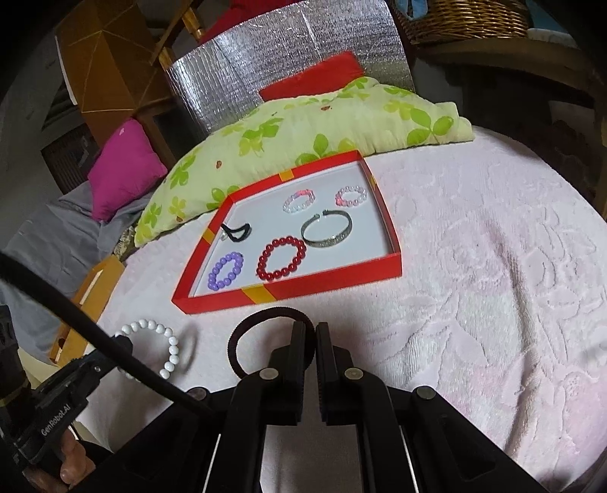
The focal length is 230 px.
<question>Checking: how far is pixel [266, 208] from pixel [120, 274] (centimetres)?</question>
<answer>50.6 centimetres</answer>
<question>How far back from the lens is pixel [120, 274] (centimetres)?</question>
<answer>51.6 centimetres</answer>
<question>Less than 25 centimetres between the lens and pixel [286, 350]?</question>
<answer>yes</answer>
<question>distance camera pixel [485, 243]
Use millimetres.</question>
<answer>192 millimetres</answer>
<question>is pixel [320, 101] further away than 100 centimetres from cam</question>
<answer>no</answer>
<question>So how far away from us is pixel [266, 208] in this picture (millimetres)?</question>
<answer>375 millimetres</answer>
